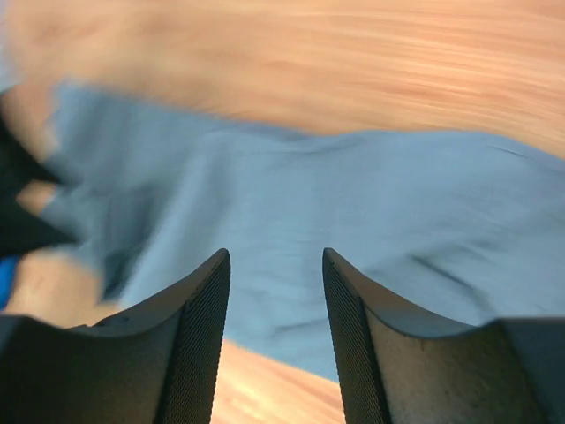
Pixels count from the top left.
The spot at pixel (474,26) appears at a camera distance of 31.5 cm.
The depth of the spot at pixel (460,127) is 31.5 cm.
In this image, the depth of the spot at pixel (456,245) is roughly 29.9 cm.
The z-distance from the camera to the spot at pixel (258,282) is 35.7 cm.
